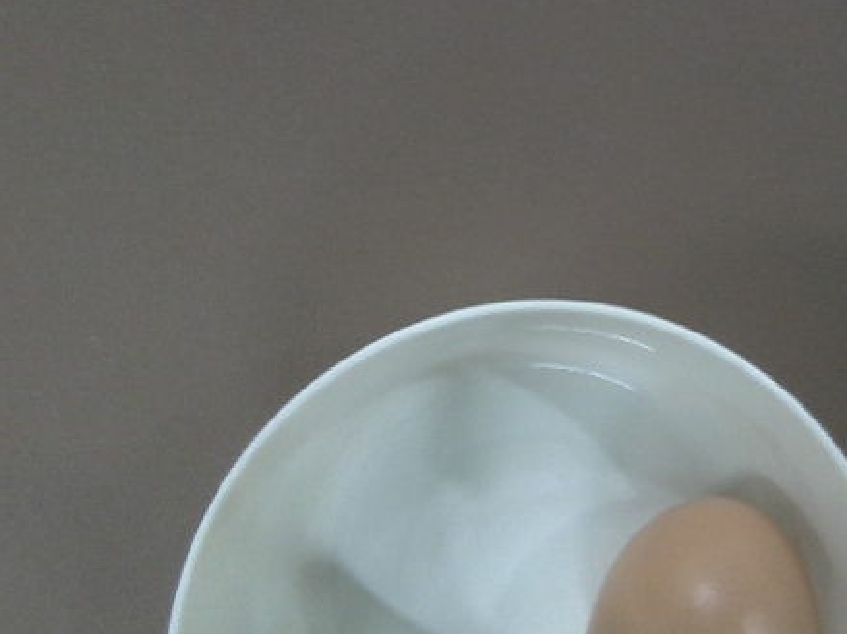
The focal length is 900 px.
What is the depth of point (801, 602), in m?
0.16
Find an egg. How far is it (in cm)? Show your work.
Location: (706, 604)
Edge pixels: (602, 591), (811, 591)
Apparent span = 811 - 602 = 209 px
Actual span ≈ 3.8 cm
Distance from the camera = focal length * actual span / apparent span = 900 * 3.8 / 209 = 16.4 cm
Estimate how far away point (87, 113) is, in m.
0.19
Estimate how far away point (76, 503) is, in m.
0.18
